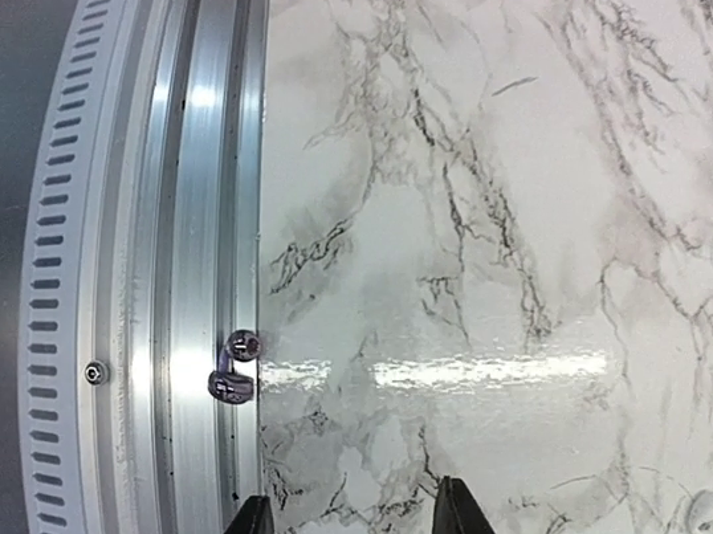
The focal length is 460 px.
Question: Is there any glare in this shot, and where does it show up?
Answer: Yes, bright reflections show on the glossy marbled surface and on the shiny metal to its left.

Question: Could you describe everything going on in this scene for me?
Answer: A glossy white surface with grey marble-like veins fills most of the view, with silvery metal rails and a slotted light strip running along the left. A small, shiny dark purple object rests on the metal beside the marbled surface. Two dark gripper tips reach in from the bottom edge.

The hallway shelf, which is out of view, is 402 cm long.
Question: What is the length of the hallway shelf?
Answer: The hallway shelf is 402 cm long.

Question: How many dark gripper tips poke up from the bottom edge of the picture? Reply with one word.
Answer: Two

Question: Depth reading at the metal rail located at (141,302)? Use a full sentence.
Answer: Judging by eye, the metal rail located at (141,302) is 7.3 in from the camera.

